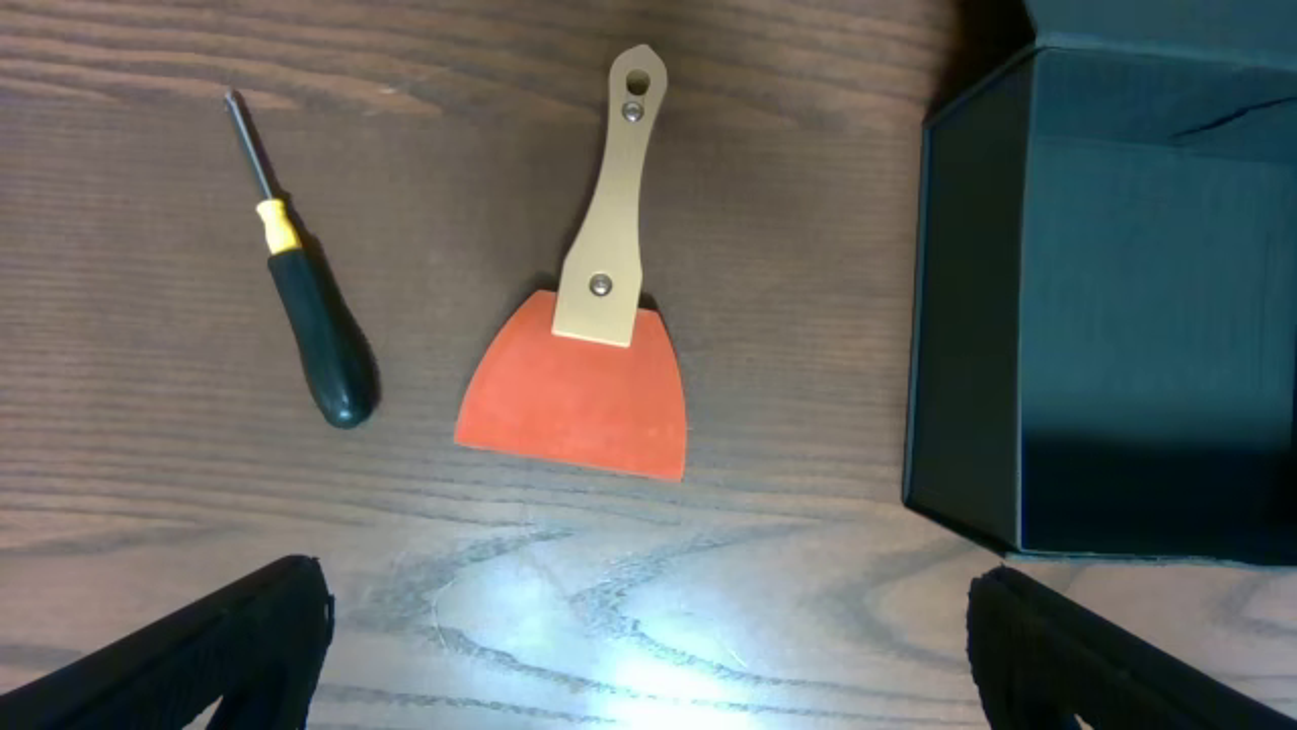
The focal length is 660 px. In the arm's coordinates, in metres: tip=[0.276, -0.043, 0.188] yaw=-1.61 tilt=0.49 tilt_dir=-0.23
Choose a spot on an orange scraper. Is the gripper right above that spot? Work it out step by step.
Orange scraper: at (574, 398)
Spot straight below the gripper: (605, 456)
Gap right in the picture ~ -0.014 m
Gap up in the picture ~ 0.024 m
Picture right, in the arm's axes = (cos(yaw), sin(yaw)) = (cos(-1.61), sin(-1.61)) = (-0.039, -0.999)
Picture up, in the arm's axes = (-sin(yaw), cos(yaw)) = (0.999, -0.039)
Move = gap right * picture right + gap up * picture up = -0.014 * (-0.039, -0.999) + 0.024 * (0.999, -0.039) = (0.025, 0.013) m
Goal = tip + move = (0.276, -0.043) + (0.025, 0.013) = (0.301, -0.030) m
Length of the move = sqrt(0.025**2 + 0.013**2) = 0.028 m
Lined up (within 0.02 m)? 0.028 >= 0.02, so no
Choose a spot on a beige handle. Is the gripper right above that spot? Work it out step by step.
Beige handle: at (600, 280)
Spot straight below the gripper: (605, 456)
Gap right in the picture ~ -0.004 m
Gap up in the picture ~ 0.074 m
Picture right, in the arm's axes = (cos(yaw), sin(yaw)) = (cos(-1.61), sin(-1.61)) = (-0.039, -0.999)
Picture up, in the arm's axes = (-sin(yaw), cos(yaw)) = (0.999, -0.039)
Move = gap right * picture right + gap up * picture up = -0.004 * (-0.039, -0.999) + 0.074 * (0.999, -0.039) = (0.074, 0.001) m
Goal = tip + move = (0.276, -0.043) + (0.074, 0.001) = (0.350, -0.042) m
Length of the move = sqrt(0.074**2 + 0.001**2) = 0.074 m
Lined up (within 0.02 m)? 0.074 >= 0.02, so no
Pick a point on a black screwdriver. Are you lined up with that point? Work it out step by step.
Black screwdriver: at (331, 345)
Spot straight below the gripper: (605, 456)
Gap right in the picture ~ -0.112 m
Gap up in the picture ~ 0.045 m
Picture right, in the arm's axes = (cos(yaw), sin(yaw)) = (cos(-1.61), sin(-1.61)) = (-0.039, -0.999)
Picture up, in the arm's axes = (-sin(yaw), cos(yaw)) = (0.999, -0.039)
Move = gap right * picture right + gap up * picture up = -0.112 * (-0.039, -0.999) + 0.045 * (0.999, -0.039) = (0.049, 0.110) m
Goal = tip + move = (0.276, -0.043) + (0.049, 0.110) = (0.325, 0.067) m
Length of the move = sqrt(0.049**2 + 0.110**2) = 0.120 m
Lined up (within 0.02 m)? 0.120 >= 0.02, so no
